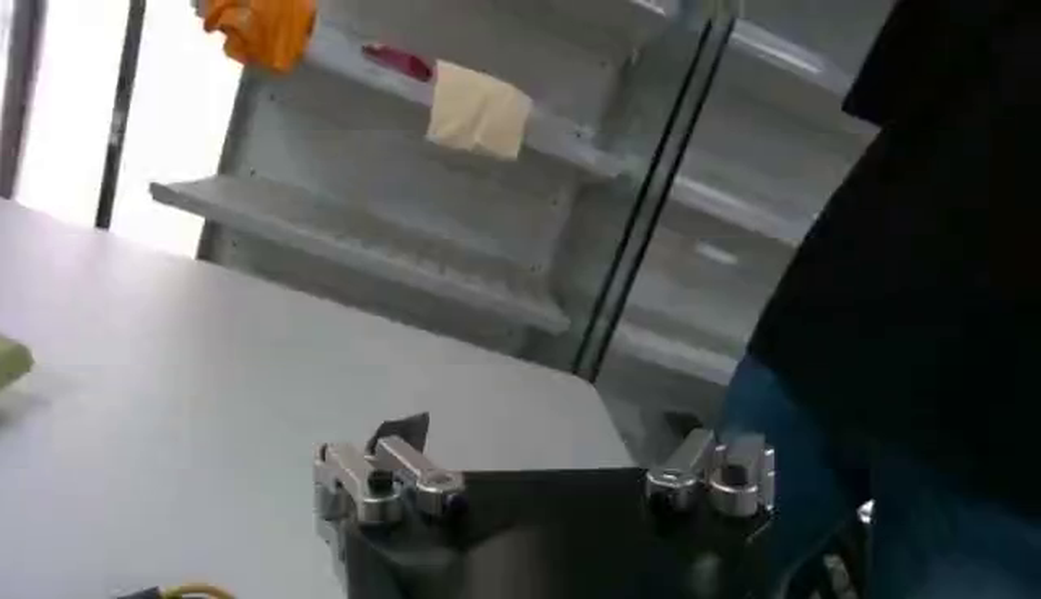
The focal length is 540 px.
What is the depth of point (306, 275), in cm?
148.2
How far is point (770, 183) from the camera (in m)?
1.51
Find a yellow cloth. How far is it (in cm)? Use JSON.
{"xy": [482, 109], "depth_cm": 109.0}
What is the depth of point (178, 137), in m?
1.59
